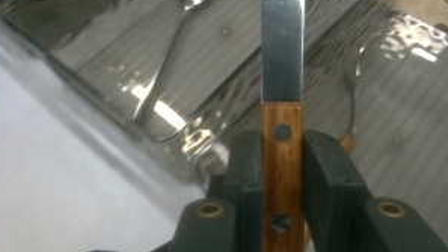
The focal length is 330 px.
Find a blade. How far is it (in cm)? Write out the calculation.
Position in the image: (281, 26)
Opposite edges: (263, 27), (304, 28)
Size in pixels = sqrt((304 - 263)^2 + (28 - 27)^2) = 41 px
Real size: about 1.1 cm
Distance = focal length * real size / size in pixels = 330 * 1.1 / 41 = 8.9 cm
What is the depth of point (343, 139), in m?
0.249
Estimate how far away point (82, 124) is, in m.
0.260
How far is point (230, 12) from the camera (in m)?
0.311
